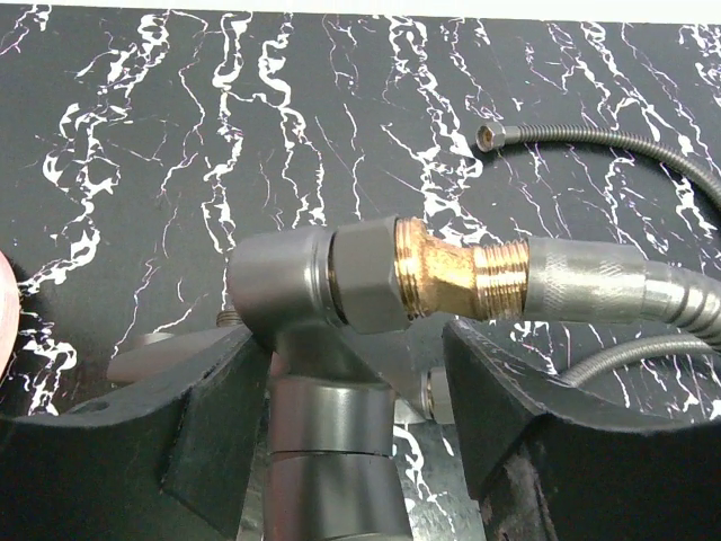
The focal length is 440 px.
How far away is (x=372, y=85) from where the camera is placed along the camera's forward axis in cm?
39.0

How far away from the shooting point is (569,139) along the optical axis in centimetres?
37.8

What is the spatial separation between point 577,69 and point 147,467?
0.507 meters

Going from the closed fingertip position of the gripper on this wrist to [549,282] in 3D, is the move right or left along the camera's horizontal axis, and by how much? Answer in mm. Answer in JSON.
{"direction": "right", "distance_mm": 49}

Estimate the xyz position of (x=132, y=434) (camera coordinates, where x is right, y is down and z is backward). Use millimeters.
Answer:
(-32, 23, -61)

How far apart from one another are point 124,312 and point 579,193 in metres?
0.347

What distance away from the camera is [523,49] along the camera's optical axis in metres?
0.444

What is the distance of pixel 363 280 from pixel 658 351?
27.0 centimetres

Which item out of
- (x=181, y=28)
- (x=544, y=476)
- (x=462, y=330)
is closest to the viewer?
(x=544, y=476)

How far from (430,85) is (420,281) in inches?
13.41

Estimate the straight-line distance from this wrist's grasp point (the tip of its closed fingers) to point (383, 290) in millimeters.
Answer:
41

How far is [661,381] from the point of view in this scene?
0.285 m

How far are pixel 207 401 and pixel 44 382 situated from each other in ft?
0.693

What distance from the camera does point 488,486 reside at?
9.9 centimetres

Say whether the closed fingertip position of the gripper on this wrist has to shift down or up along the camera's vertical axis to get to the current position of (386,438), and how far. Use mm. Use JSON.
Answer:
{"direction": "down", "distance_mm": 38}

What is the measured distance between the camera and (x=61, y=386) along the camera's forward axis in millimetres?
241

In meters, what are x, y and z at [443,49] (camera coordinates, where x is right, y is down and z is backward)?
(0.080, -0.221, -0.428)

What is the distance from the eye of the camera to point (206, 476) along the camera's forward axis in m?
0.091

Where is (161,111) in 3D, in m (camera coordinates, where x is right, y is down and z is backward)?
(-0.160, -0.130, -0.347)

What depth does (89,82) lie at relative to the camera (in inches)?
13.88

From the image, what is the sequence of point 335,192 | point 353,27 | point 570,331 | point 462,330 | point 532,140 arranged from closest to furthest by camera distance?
point 462,330, point 570,331, point 335,192, point 532,140, point 353,27

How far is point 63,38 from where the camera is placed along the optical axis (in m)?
0.373

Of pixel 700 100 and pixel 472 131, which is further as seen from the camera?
pixel 700 100

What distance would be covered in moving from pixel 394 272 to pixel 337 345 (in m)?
0.033

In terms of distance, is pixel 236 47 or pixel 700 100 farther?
pixel 700 100

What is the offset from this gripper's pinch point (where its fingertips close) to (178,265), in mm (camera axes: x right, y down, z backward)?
(-118, -25, -136)

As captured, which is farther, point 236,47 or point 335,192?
point 236,47
